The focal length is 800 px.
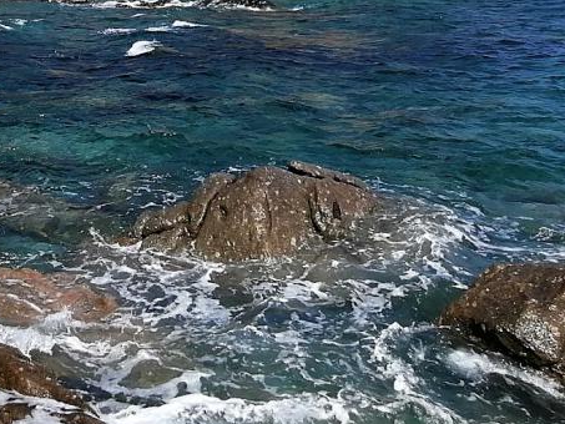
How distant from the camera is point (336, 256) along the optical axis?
12663 millimetres

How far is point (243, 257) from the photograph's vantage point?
12386mm

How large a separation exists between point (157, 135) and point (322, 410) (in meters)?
11.0

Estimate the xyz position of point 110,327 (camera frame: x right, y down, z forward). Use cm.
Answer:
(-216, 146, 1008)

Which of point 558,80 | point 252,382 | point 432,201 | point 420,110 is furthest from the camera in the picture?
point 558,80

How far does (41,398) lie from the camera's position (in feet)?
24.7

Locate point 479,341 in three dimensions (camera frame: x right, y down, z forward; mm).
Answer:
(2197, 1484, 10575)

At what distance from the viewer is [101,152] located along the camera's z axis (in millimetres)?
17164

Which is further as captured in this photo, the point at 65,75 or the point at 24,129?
the point at 65,75

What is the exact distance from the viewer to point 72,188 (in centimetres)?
1473

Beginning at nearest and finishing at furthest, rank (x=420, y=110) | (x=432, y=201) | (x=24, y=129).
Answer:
1. (x=432, y=201)
2. (x=24, y=129)
3. (x=420, y=110)

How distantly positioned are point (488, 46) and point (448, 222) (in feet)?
70.5

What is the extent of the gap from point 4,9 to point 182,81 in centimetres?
2071

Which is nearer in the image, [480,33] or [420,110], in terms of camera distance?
[420,110]

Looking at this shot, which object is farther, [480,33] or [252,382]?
[480,33]

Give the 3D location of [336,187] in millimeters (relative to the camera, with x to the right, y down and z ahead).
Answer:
(795, -425, 13859)

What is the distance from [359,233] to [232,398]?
16.3ft

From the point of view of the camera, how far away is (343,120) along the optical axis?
21232 mm

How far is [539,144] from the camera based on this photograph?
1953 cm

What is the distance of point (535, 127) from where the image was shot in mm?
20942

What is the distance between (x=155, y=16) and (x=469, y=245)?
101ft

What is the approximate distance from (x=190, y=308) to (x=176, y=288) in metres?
0.58

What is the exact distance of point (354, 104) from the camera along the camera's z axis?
2323cm
